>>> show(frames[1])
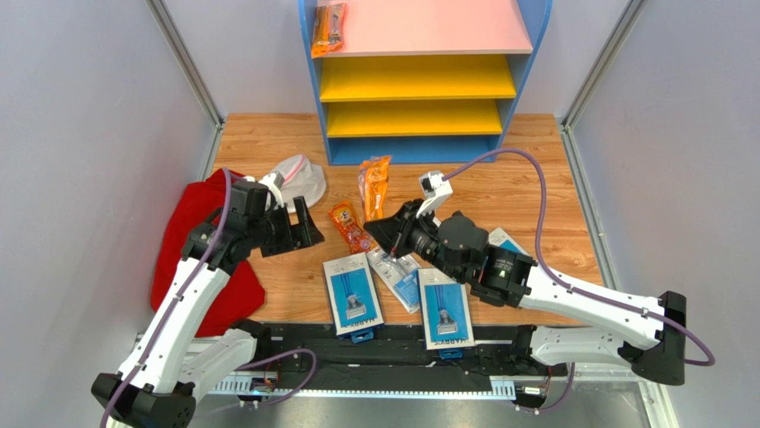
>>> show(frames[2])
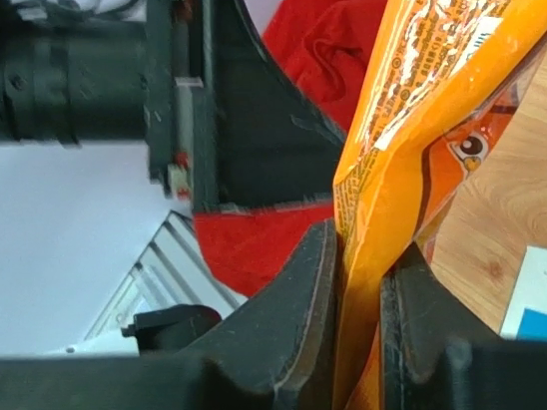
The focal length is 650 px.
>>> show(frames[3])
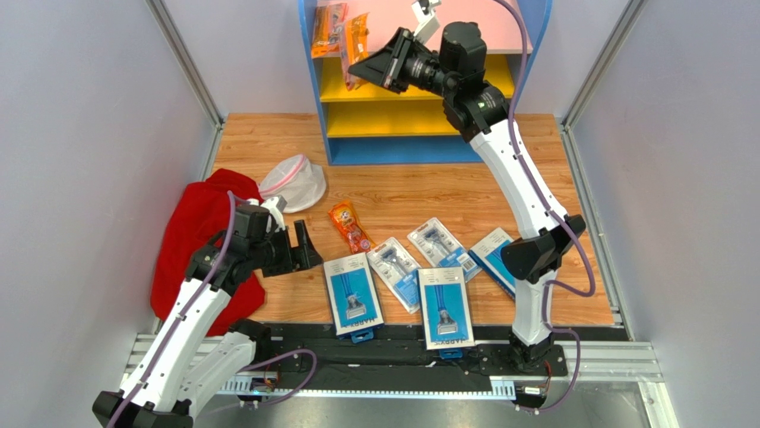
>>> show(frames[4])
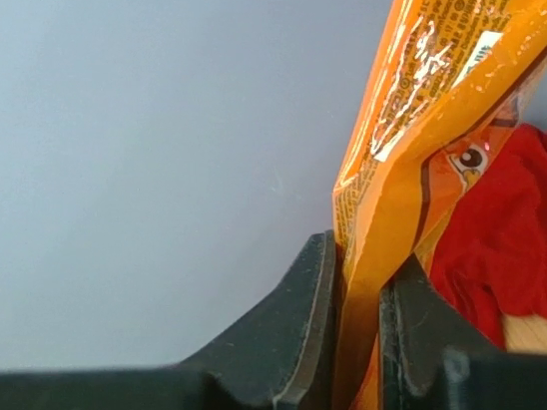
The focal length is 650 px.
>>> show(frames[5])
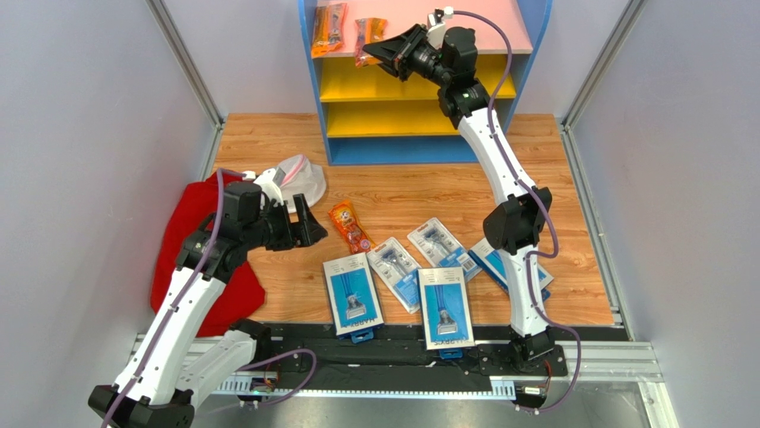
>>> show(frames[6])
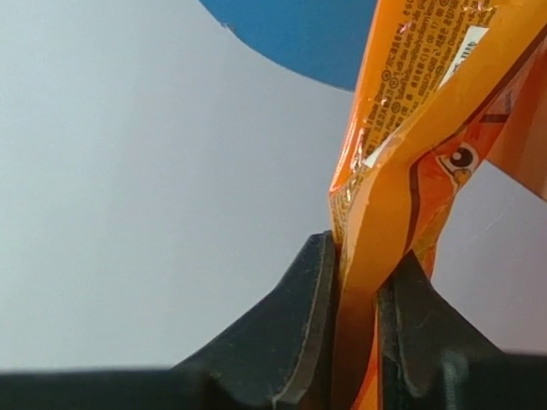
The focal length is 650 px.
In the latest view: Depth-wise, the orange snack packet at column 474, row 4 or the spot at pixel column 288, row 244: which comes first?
That would be the orange snack packet at column 474, row 4.
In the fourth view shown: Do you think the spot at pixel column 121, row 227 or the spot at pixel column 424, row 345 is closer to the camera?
I'd say the spot at pixel column 424, row 345.
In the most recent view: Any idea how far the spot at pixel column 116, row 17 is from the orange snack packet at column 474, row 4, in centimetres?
It comes to 61.0 cm.
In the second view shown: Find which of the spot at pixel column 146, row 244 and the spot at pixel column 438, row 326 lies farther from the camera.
The spot at pixel column 146, row 244 is the more distant one.
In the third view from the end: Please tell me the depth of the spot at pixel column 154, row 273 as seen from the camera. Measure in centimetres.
Roughly 77.6 cm.
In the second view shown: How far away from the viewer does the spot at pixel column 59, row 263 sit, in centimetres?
75.8 cm or so.
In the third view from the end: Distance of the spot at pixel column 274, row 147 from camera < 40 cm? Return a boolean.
False
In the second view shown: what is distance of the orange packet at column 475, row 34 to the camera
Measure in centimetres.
10.7 cm from the camera.
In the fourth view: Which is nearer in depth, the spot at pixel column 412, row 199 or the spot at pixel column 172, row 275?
The closer one is the spot at pixel column 412, row 199.
